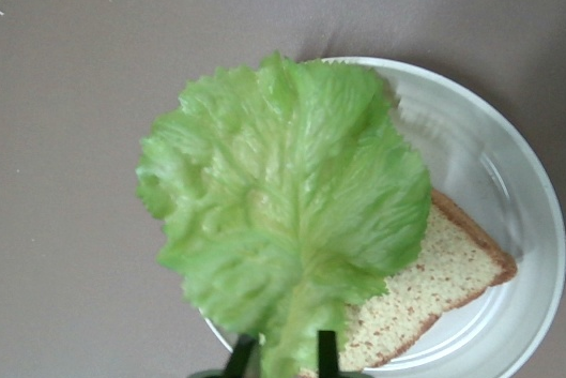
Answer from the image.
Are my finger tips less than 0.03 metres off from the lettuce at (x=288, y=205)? no
